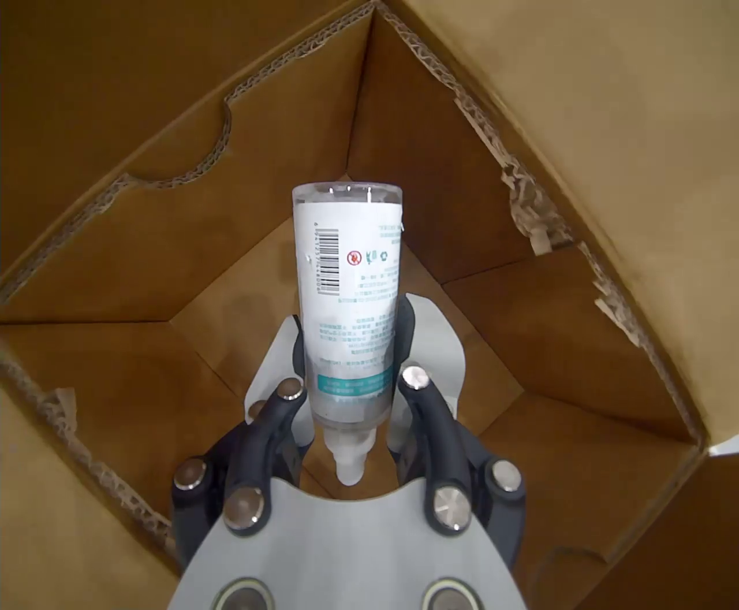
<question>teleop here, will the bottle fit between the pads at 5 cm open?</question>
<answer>yes</answer>
